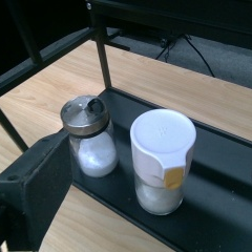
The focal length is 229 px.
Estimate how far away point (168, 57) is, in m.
1.72
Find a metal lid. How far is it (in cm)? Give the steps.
Location: (84, 115)
Opposite edges: (63, 121), (107, 110)
Apparent span = √((107 − 63)² + (121 − 110)²) = 45 px
True span ≈ 5.1 cm
Distance = focal length × true span ÷ apparent span = 229 × 5.1 ÷ 45 = 26.0 cm
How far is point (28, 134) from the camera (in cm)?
40.4
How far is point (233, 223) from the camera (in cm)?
27.4
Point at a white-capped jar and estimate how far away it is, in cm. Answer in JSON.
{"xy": [162, 157], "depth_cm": 18.6}
